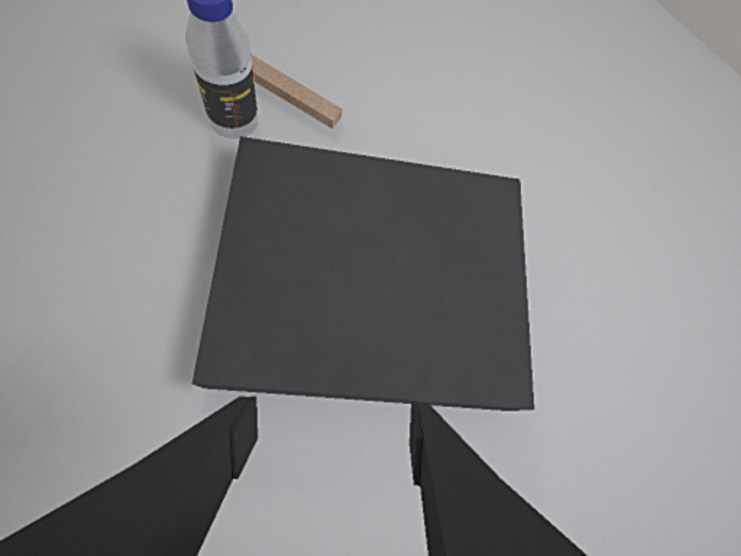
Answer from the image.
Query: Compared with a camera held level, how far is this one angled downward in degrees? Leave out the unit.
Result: 69
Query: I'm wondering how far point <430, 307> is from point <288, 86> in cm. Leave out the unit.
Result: 25.8
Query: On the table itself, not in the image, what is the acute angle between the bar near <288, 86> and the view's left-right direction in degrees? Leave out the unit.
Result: 30
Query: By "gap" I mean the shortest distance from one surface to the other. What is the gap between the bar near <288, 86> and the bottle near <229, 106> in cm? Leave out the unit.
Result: 2.4
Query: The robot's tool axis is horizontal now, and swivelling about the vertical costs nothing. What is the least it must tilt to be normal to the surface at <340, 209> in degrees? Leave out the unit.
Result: 90
